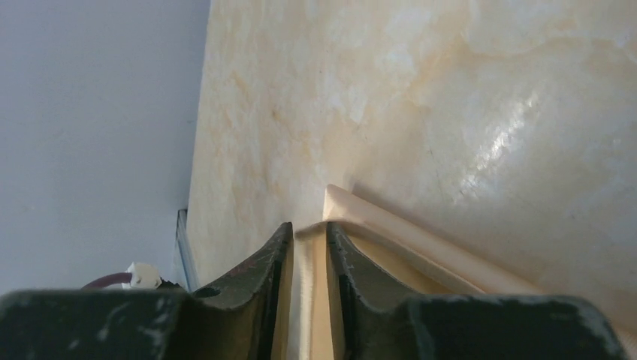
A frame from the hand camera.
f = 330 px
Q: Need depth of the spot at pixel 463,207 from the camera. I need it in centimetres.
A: 12.3 centimetres
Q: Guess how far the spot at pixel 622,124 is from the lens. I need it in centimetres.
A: 8.3 centimetres
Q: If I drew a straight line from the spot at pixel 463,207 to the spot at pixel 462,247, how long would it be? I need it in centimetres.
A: 1.5 centimetres
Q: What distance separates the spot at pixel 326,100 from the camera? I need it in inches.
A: 7.8 inches
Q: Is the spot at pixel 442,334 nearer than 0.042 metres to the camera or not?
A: Yes
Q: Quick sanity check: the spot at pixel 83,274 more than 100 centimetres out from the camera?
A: No
